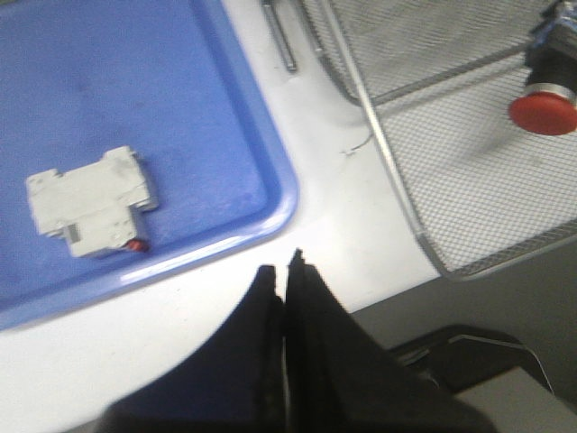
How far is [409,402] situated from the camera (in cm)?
6.2

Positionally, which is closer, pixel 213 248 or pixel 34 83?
pixel 213 248

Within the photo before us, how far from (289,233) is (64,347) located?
0.18 m

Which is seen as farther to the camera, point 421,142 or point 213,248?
point 421,142

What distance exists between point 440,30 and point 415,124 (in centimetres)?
8.7

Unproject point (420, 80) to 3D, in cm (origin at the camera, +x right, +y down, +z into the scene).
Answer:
(9.8, -8.6, 33.0)

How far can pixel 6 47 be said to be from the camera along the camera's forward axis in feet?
1.19

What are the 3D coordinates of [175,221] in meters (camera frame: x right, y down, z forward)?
(-0.087, 0.019, 0.340)

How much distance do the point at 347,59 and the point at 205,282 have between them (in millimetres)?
190

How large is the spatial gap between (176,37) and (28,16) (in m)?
0.12

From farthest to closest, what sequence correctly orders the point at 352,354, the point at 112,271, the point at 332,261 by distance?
the point at 332,261
the point at 112,271
the point at 352,354

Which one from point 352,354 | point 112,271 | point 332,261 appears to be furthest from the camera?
point 332,261

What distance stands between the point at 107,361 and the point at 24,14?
28.6 centimetres

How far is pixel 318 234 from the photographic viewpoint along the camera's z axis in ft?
1.13

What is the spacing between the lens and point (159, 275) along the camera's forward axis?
33.2 cm

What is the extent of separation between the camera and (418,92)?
37.0 cm

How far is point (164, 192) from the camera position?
343 mm

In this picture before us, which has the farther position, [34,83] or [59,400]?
[34,83]

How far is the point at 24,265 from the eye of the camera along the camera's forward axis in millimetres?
328

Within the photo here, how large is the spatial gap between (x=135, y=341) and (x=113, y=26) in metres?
0.25

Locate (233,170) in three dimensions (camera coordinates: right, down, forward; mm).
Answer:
(-44, -20, 349)

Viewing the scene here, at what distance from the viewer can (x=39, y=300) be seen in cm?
29.7

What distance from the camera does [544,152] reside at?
0.36m
